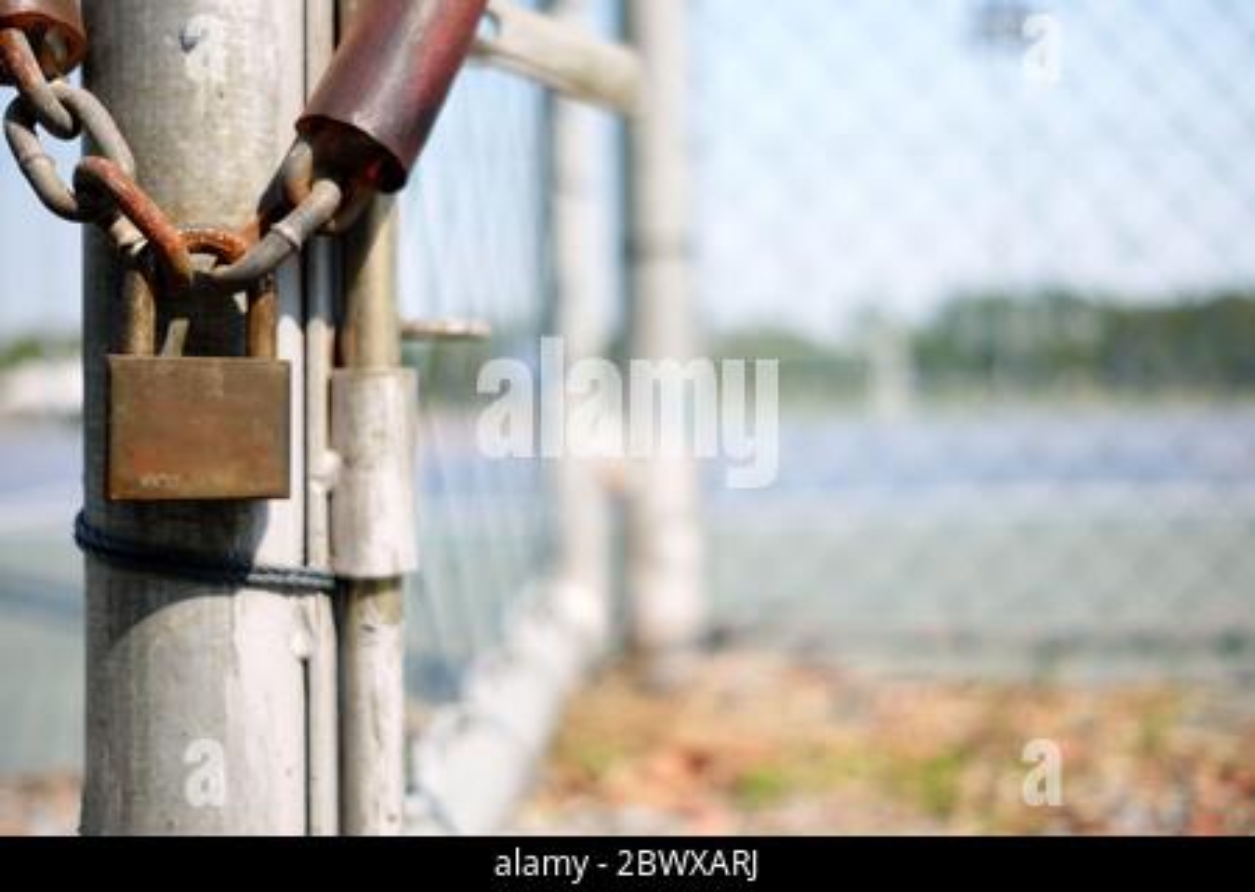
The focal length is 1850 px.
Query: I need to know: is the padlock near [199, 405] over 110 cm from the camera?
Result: no
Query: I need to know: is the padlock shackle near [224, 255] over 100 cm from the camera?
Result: no
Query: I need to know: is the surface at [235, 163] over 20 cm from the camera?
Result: yes
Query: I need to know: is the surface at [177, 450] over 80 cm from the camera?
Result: no
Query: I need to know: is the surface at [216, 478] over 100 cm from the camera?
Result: no
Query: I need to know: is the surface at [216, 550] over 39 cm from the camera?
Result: yes
